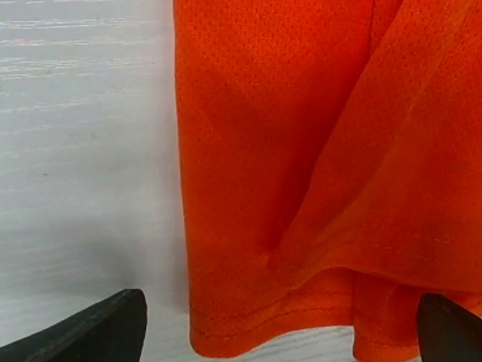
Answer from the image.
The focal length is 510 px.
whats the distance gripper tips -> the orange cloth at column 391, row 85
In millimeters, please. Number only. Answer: 69
